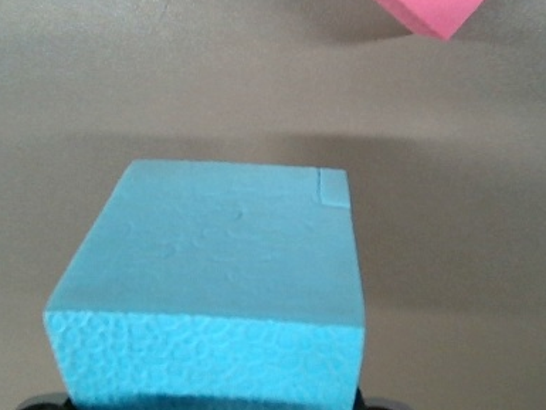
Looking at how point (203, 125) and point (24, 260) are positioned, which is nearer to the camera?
point (203, 125)

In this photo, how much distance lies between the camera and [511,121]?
0.218 metres

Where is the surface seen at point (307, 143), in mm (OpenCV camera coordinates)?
(14, -26, 230)

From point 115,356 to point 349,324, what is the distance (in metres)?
0.046

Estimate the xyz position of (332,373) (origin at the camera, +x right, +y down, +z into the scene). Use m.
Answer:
(0.011, 0.032, 0.108)

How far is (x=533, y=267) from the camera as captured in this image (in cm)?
23.7

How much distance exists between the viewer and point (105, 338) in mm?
105

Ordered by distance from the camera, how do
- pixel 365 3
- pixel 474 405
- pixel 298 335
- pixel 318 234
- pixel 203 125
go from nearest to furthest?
1. pixel 298 335
2. pixel 318 234
3. pixel 365 3
4. pixel 203 125
5. pixel 474 405

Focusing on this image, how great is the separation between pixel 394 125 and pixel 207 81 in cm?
7.9

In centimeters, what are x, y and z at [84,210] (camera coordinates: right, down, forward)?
(-8.7, 0.3, 25.1)

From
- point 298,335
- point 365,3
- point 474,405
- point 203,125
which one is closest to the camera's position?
point 298,335

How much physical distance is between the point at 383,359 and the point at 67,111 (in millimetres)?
182

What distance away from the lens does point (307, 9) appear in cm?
21.2

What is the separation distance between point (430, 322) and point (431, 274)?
0.079 feet

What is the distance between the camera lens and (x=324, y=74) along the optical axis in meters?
0.219

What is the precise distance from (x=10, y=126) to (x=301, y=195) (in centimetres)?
16.6

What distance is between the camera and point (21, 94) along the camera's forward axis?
0.774 feet

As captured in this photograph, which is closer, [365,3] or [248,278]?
[248,278]

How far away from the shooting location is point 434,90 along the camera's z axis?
217mm

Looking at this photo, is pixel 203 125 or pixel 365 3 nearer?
pixel 365 3

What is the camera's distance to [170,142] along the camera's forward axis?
23.6 cm

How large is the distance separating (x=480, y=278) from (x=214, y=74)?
0.471 feet

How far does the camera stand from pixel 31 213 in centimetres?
25.5
